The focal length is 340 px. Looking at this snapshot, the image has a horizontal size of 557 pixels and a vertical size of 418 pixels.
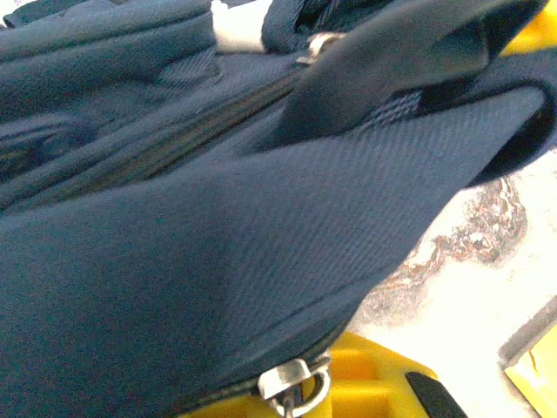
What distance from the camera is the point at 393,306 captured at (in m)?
0.220

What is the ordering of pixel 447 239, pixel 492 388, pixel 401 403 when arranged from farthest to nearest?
pixel 447 239
pixel 492 388
pixel 401 403

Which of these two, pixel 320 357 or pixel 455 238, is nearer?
pixel 320 357

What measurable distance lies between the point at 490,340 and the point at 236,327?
0.219 meters

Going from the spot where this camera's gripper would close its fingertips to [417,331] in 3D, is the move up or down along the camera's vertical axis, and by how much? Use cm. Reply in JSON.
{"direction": "down", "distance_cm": 4.1}

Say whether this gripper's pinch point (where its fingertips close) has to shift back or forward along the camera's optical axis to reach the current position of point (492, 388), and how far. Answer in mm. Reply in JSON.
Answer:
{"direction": "forward", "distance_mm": 107}

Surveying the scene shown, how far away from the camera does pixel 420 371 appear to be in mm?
64

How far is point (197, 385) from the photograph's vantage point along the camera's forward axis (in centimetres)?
5.8

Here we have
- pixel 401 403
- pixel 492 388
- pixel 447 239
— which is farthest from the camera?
pixel 447 239

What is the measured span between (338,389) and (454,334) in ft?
0.632

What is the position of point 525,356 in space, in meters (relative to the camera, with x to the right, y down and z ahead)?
(0.147, 0.089, 0.205)

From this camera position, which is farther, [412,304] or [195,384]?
[412,304]

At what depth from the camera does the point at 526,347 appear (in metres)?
0.213

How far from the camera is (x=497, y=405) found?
0.195m

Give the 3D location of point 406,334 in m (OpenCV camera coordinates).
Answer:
(0.077, 0.078, 0.211)

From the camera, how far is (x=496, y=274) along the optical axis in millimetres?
244

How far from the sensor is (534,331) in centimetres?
22.4

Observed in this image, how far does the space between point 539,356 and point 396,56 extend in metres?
0.225

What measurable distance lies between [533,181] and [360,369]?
1.043 feet

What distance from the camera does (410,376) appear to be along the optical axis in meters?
0.061

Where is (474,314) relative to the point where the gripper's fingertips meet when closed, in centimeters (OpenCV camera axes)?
(12.6, 3.5, 13.2)

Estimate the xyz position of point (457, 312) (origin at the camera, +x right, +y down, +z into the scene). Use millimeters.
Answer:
(115, 68, 224)

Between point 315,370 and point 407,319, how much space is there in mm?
175

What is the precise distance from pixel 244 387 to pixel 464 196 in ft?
0.904

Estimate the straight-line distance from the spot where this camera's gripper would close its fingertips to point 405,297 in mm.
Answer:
156

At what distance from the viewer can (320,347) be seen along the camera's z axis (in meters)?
0.067
